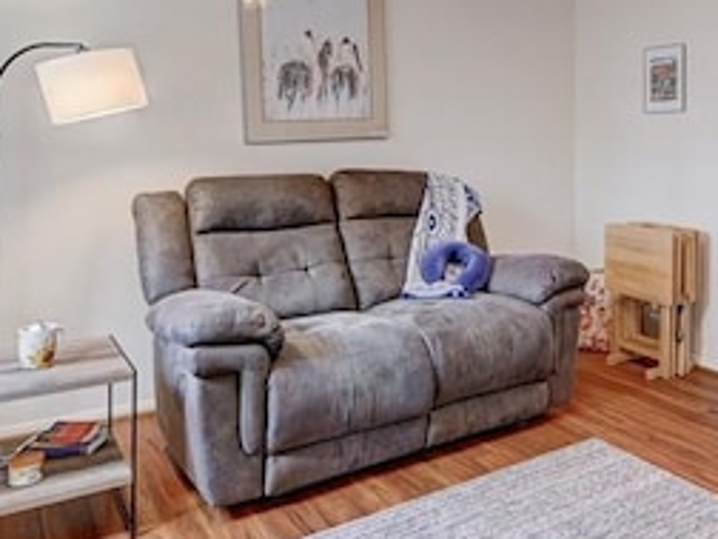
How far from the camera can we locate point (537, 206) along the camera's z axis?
4.45m

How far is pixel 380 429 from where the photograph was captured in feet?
9.37

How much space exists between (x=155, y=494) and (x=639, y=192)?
2.79 m

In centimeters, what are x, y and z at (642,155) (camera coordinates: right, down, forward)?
(162, -64, 401)

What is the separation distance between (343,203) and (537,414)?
129 centimetres

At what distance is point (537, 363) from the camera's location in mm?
3085

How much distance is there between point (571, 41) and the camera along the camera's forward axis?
4.39 meters

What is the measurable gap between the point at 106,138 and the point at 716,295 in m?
2.99

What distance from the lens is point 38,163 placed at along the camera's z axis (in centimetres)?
333

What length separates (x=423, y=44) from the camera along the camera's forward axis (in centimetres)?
398

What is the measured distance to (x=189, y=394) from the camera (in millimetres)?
2655

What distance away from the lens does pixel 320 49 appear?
372 centimetres

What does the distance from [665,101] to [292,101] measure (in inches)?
78.4

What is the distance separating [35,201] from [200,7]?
1064mm

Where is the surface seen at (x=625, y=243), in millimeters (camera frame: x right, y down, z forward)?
(1432, -133, 3833)

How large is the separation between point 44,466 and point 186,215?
41.7 inches

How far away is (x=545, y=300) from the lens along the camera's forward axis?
10.2 feet

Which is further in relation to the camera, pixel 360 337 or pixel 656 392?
pixel 656 392

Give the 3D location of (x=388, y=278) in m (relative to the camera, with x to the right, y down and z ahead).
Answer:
(0.16, 0.02, 3.51)

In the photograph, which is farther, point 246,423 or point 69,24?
point 69,24

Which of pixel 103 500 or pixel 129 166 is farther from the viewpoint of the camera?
pixel 129 166
